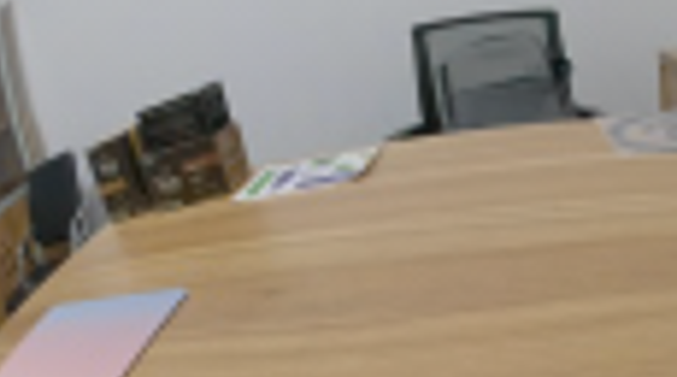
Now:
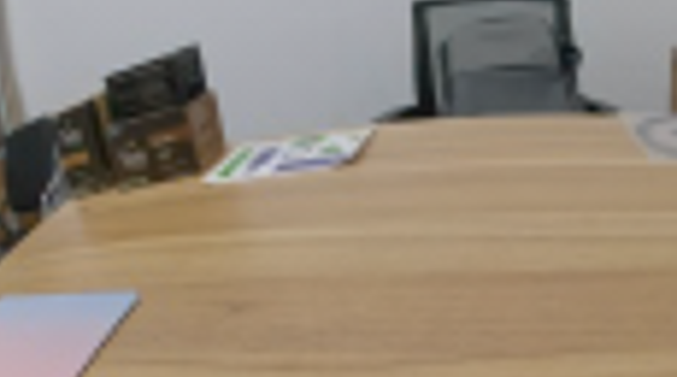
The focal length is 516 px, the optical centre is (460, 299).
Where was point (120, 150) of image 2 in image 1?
[155, 177]
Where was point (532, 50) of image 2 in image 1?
[526, 64]
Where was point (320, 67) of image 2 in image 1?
[330, 94]
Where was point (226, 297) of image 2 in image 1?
[262, 285]
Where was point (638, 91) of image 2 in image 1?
[629, 95]
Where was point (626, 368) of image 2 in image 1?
[575, 310]
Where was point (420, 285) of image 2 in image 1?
[418, 264]
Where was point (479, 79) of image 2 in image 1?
[478, 96]
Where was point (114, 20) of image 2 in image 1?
[128, 58]
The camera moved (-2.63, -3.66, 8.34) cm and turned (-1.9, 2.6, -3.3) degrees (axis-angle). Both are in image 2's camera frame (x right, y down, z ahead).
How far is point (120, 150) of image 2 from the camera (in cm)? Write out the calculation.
In image 1: (155, 177)
Lens distortion: too large to triangulate
Depth ~ 56.9 cm
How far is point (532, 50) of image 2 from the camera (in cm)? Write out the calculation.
In image 1: (526, 64)
Lens distortion: too large to triangulate
Depth ~ 114.7 cm
